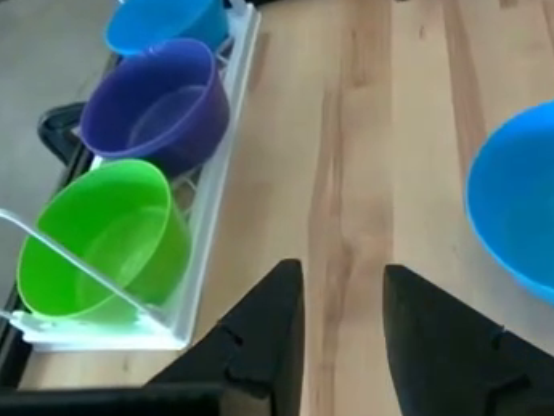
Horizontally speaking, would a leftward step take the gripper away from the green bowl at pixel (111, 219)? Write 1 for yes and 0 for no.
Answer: 0
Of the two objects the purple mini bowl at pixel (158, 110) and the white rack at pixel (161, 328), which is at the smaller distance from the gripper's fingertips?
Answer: the white rack
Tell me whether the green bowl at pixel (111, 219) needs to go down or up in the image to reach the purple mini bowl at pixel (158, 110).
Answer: up
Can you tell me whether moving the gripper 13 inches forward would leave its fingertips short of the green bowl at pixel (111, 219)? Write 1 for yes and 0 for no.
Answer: 0
